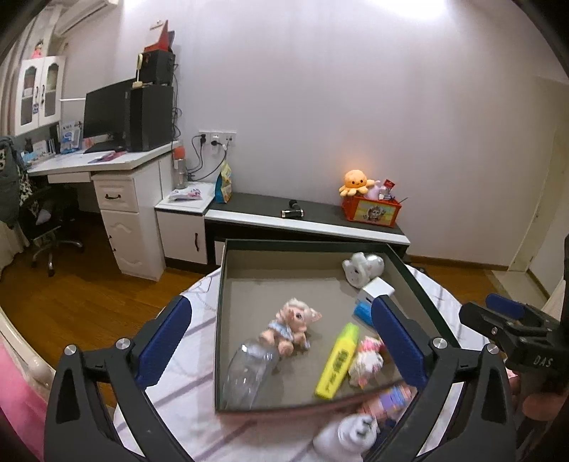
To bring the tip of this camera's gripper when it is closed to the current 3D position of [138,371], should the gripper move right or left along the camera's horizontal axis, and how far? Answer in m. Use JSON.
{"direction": "left", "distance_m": 0.048}

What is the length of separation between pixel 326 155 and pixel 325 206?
1.060ft

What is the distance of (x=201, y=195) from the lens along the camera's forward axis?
117.7 cm

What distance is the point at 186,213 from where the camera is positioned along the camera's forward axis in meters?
1.069

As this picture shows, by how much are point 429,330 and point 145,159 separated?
1.193 m

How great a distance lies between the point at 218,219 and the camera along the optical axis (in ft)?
3.576

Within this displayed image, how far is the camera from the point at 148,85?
774 mm

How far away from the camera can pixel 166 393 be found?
0.158 metres

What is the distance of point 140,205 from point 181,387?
0.992m

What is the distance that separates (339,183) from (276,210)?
45.7 centimetres

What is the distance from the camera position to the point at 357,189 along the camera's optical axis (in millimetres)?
1169

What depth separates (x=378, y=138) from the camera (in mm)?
1179

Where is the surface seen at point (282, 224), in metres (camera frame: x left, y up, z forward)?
(-0.016, 0.044, 1.112)

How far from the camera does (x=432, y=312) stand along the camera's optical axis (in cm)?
23.5

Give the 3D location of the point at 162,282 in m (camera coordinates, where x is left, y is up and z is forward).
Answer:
(0.701, -0.295, 1.168)

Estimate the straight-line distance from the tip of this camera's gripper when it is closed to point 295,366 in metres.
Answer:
0.143

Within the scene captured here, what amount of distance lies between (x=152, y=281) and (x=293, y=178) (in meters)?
1.090

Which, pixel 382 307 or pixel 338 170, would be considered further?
pixel 338 170

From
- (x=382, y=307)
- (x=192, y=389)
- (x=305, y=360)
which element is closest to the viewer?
(x=382, y=307)

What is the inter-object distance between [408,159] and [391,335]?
4.947ft

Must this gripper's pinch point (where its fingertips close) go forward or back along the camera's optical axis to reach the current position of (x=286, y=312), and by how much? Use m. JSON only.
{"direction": "forward", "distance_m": 0.093}

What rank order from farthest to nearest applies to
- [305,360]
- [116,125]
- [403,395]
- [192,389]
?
1. [116,125]
2. [305,360]
3. [192,389]
4. [403,395]

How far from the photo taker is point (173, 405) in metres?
0.149

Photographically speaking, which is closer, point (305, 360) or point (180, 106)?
point (305, 360)

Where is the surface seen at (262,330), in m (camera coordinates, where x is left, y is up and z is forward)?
(0.021, -0.119, 0.251)

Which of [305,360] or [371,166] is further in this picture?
[371,166]

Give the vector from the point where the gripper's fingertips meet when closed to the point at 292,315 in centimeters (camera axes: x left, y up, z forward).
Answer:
(-1.5, -5.3, 9.5)
